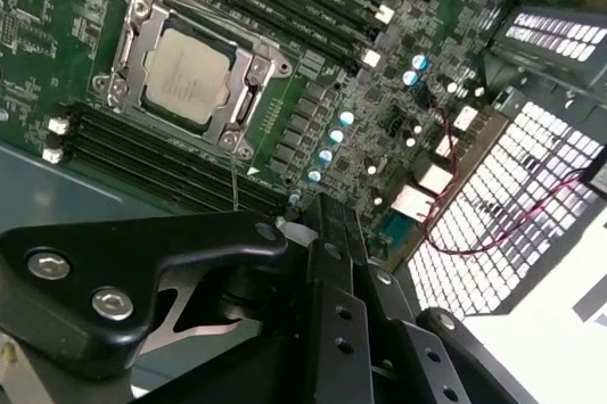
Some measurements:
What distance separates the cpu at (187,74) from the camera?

25.3 cm

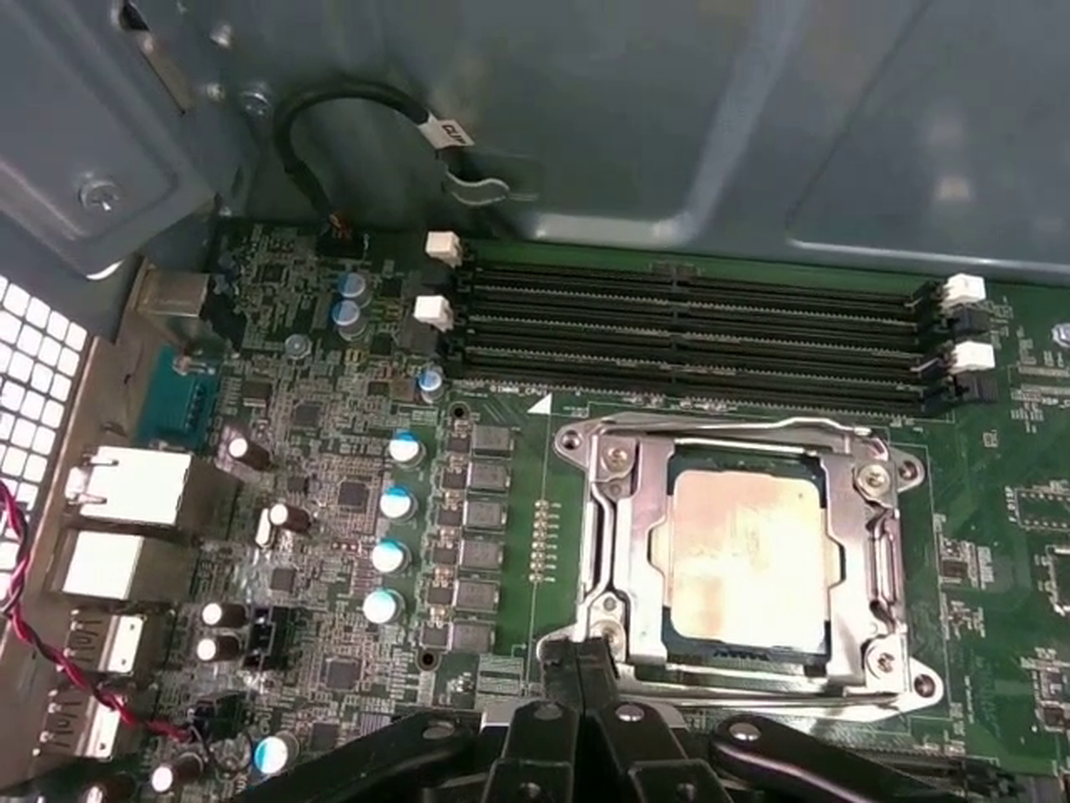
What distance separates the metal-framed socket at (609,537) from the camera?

17.3 cm

